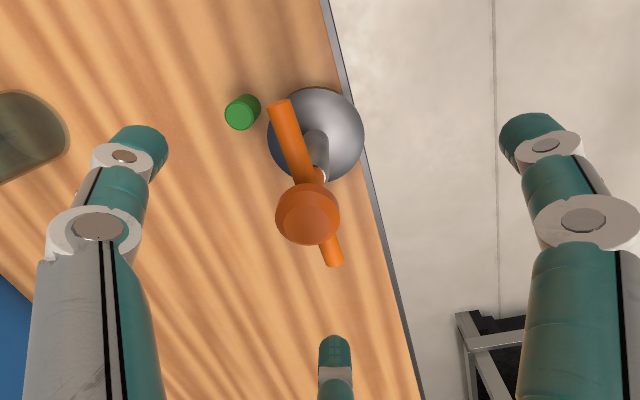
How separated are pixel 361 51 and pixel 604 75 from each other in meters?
0.862

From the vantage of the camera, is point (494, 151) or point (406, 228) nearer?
point (494, 151)

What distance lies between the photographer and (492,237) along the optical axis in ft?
4.605

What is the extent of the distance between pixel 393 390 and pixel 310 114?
0.547m

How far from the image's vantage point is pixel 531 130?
3.79 inches

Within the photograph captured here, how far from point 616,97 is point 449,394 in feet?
6.451

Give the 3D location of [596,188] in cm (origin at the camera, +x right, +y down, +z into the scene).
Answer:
(6.4, -0.3, 7.0)

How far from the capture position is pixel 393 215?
1.355 metres

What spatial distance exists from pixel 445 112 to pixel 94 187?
122.0cm

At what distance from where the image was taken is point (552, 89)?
1080 millimetres

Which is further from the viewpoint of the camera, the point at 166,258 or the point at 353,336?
the point at 353,336

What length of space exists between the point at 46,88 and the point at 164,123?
0.396 ft

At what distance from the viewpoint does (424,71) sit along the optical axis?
1060 millimetres

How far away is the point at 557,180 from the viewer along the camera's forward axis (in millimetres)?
75

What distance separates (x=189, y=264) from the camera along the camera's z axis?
1.403ft

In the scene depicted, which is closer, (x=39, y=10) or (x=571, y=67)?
(x=39, y=10)

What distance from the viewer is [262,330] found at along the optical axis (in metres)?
0.495

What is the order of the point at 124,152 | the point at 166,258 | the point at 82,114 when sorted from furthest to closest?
the point at 166,258
the point at 82,114
the point at 124,152

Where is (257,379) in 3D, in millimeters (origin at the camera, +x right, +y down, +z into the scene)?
(-118, 338, 564)

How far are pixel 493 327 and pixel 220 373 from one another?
60.32 inches

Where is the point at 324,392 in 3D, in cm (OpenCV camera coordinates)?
(0.2, 8.9, 13.8)

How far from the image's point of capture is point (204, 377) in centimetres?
56.5

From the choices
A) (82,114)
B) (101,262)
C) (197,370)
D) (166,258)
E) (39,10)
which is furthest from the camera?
(197,370)
